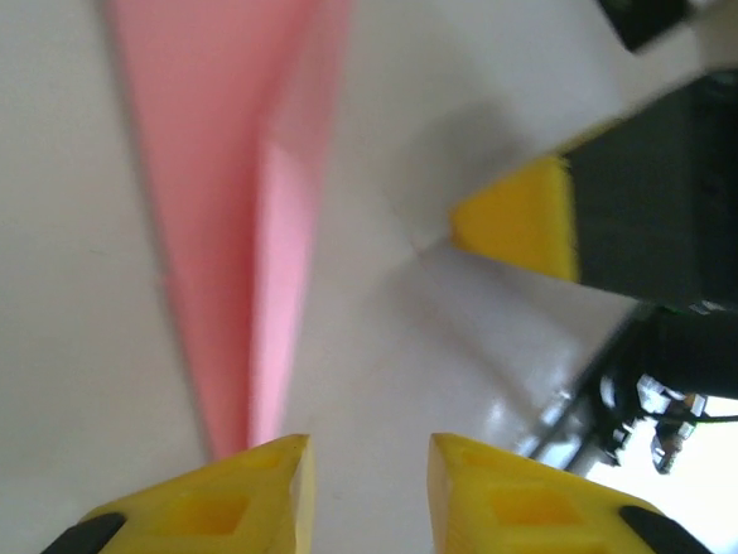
1. Is it pixel (679, 102) or pixel (264, 501) that's closer to the camera?
[A] pixel (264, 501) [B] pixel (679, 102)
A
2. Estimate the camera's range to pixel (179, 182).
[A] 83 millimeters [B] 144 millimeters
B
3. closer to camera: pixel (236, 519) or pixel (336, 220)?
[A] pixel (336, 220) [B] pixel (236, 519)
B
4. is pixel (657, 351) nearer to camera compared to pixel (685, 158)
[A] Yes [B] No
B
5. How far are pixel (336, 220) and pixel (236, 519) from each other?
[A] 123 millimeters [B] 81 millimeters
A
6. Please compute the straight-line distance between pixel (685, 158) and pixel (679, 102). Roughly is fine.
14 millimeters
